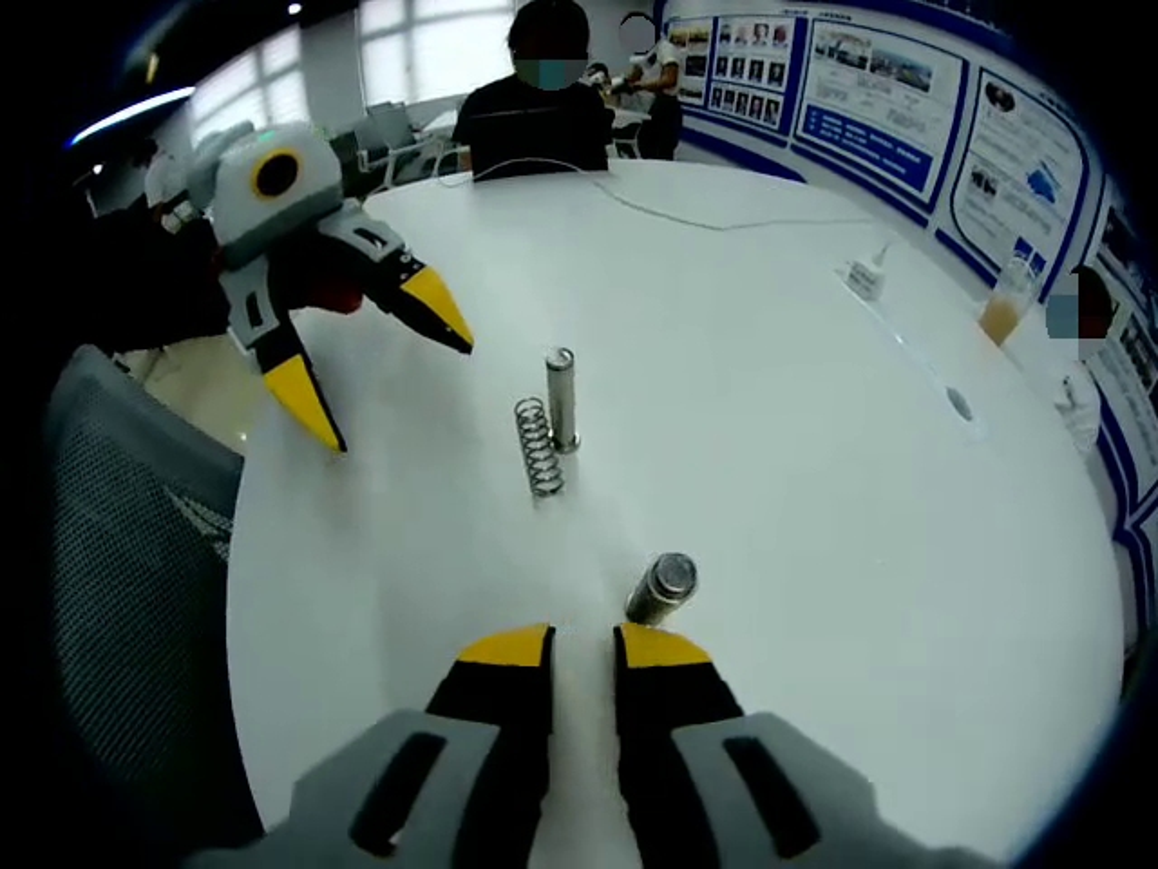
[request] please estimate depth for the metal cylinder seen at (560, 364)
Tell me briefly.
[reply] Around 146 mm.
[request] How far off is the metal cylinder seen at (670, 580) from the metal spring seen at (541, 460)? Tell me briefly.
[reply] About 101 mm.
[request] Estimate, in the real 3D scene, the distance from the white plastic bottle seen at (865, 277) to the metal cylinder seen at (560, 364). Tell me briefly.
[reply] Looks like 379 mm.
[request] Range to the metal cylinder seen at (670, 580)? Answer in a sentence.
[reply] I'd estimate 100 mm.
